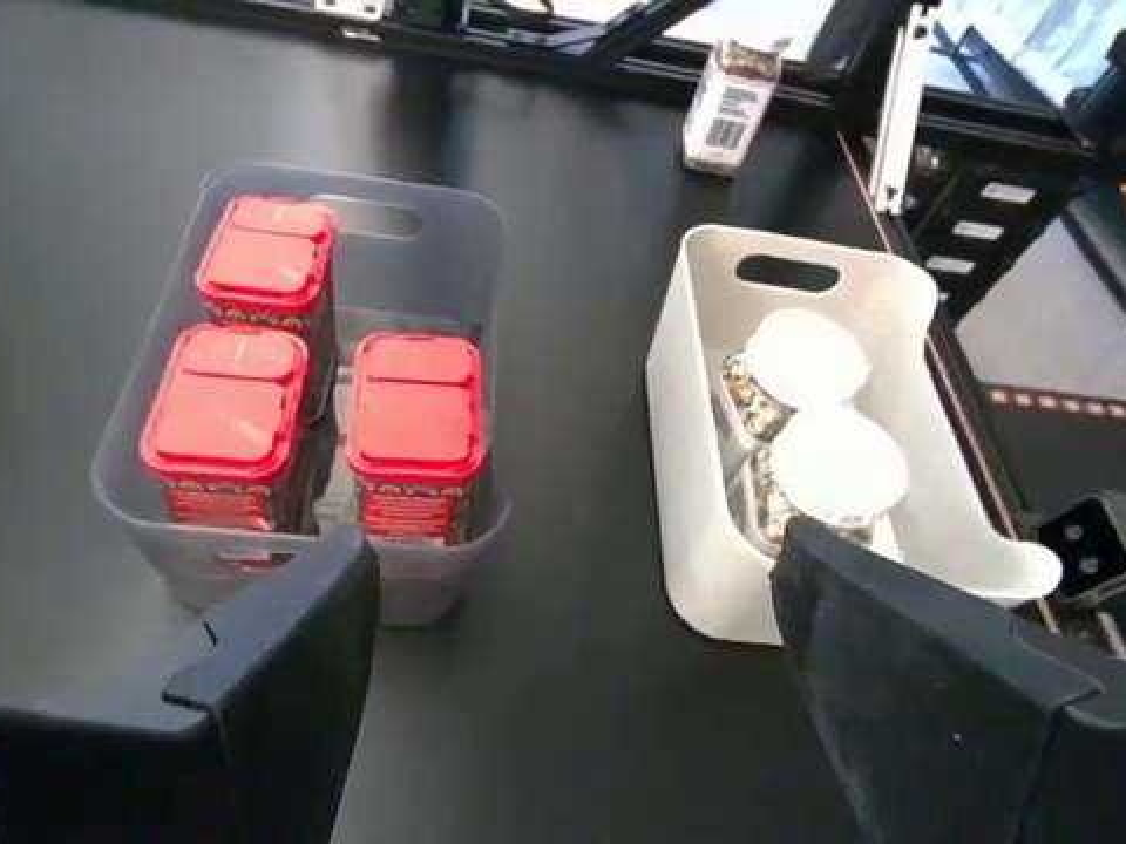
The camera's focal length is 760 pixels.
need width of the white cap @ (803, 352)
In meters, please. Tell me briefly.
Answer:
I'd put it at 0.045 m.
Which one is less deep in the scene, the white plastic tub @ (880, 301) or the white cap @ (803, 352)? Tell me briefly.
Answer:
The white cap, it seems.
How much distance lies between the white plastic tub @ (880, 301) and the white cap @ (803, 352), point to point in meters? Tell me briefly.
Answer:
About 0.146 m apart.
